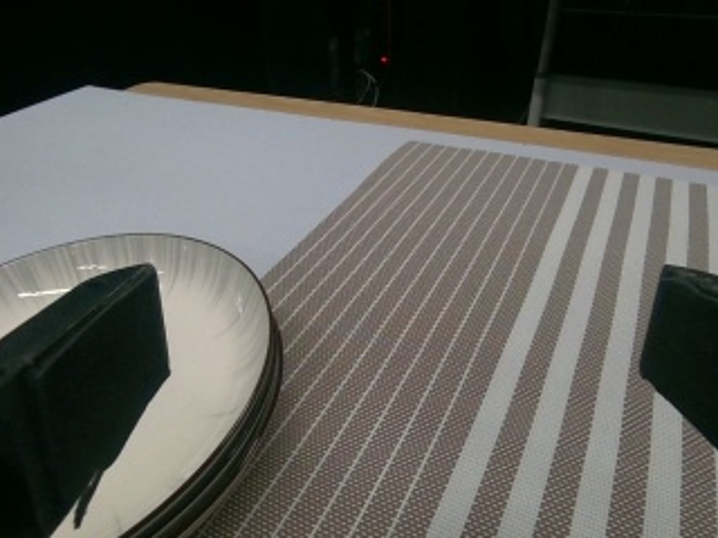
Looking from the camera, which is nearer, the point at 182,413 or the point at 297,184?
the point at 182,413

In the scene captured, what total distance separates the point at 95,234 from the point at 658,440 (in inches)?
14.46

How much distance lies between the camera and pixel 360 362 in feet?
0.79

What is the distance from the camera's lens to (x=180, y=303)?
25.5 centimetres

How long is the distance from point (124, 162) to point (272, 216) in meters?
0.20

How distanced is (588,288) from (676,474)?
0.11 meters

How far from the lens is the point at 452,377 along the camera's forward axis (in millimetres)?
229

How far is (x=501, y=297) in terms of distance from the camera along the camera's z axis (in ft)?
0.89

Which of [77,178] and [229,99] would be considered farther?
[229,99]

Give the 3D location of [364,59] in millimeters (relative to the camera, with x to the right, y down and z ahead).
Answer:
(23, -827, 1916)

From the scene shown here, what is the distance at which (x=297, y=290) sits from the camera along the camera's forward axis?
29.1 centimetres

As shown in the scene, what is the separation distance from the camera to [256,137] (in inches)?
19.19

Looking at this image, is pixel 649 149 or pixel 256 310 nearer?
pixel 256 310

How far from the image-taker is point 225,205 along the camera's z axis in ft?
1.25

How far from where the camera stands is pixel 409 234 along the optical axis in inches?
12.97

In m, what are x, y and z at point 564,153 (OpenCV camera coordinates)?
(0.174, -0.098, 0.410)

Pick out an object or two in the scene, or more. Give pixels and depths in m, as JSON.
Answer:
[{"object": "plate", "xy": [203, 337], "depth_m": 0.242}, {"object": "placemat", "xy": [517, 294], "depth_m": 0.272}]

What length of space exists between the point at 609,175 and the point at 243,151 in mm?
318
